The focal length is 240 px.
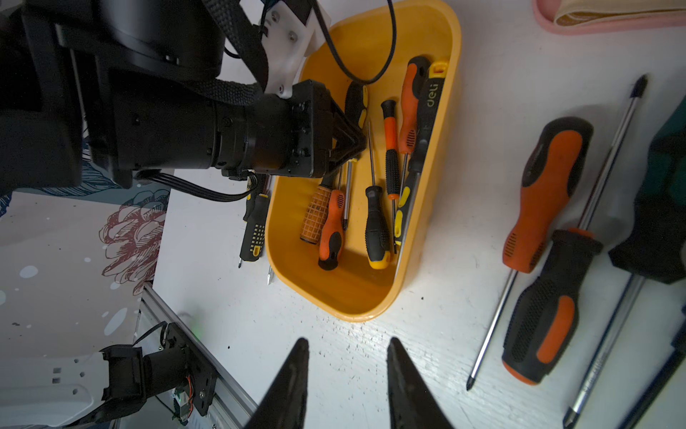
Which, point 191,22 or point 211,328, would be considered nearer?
point 191,22

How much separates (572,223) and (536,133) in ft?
0.22

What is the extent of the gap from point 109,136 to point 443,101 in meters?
0.19

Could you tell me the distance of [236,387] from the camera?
1.179ft

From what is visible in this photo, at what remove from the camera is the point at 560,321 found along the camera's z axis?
0.479ft

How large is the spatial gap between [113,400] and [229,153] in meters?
0.42

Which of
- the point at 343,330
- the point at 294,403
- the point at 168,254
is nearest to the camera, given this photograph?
the point at 294,403

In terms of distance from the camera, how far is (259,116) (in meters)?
0.16

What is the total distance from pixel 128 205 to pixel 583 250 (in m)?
0.79

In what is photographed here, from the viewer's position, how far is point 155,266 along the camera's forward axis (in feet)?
2.10

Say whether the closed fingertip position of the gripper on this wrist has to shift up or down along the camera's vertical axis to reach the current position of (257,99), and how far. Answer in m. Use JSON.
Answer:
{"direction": "up", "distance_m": 0.116}

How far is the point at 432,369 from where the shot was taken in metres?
0.21

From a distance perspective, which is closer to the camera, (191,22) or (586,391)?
(191,22)

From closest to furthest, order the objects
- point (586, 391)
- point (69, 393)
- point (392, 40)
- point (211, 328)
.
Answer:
point (586, 391) → point (392, 40) → point (69, 393) → point (211, 328)

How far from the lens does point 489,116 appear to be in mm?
205

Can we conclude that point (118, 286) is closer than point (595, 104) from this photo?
No

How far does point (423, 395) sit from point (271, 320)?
0.30 meters

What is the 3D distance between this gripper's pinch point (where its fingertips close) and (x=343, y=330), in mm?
184

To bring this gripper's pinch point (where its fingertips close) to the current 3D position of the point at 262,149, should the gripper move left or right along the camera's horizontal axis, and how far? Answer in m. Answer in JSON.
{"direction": "left", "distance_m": 0.056}

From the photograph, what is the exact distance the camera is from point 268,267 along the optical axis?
35.0cm

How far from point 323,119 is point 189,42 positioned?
0.290 ft

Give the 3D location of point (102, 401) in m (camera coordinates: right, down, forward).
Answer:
(-0.326, 0.239, 0.327)

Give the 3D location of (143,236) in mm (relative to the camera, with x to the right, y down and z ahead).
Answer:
(-501, 55, 606)

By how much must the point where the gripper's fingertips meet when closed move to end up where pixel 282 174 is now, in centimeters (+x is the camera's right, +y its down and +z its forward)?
(-4.8, -7.9, 9.8)

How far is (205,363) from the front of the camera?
397mm

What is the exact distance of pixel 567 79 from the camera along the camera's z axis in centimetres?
17.8

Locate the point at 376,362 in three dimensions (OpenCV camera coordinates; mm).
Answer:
(34, 138, 239)
